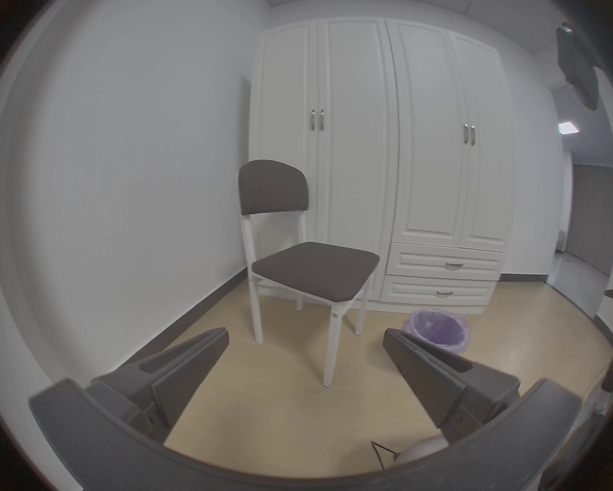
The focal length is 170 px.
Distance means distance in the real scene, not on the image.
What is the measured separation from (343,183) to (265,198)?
41.9 centimetres

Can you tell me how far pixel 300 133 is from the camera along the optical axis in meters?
0.794

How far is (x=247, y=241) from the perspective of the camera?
1.941 feet

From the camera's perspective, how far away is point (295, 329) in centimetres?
85.8

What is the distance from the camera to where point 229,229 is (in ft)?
3.694

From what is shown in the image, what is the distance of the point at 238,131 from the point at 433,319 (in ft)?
5.201

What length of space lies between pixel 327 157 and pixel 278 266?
595mm

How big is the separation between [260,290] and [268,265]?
655 millimetres

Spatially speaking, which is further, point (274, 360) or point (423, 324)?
point (274, 360)

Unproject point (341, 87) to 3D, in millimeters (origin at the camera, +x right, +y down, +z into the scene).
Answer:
(179, -792, 675)

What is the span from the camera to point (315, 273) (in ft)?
1.702

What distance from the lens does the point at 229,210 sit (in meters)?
1.110

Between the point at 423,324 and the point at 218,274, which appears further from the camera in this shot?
the point at 218,274

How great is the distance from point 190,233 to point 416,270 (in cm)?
123.1

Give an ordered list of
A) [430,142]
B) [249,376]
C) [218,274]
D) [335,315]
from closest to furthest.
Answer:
1. [335,315]
2. [249,376]
3. [430,142]
4. [218,274]

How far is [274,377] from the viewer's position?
58.0 centimetres

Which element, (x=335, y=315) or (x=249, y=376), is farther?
(x=249, y=376)

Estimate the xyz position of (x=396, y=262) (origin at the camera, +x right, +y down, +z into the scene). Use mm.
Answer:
(487, 90, 869)

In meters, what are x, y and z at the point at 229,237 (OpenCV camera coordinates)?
(-0.531, -0.056, 1.140)

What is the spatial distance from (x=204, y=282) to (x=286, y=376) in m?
0.697

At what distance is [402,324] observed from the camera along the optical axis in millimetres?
861

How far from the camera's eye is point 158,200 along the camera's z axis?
0.599 m

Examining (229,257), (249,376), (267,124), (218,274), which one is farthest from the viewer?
(229,257)
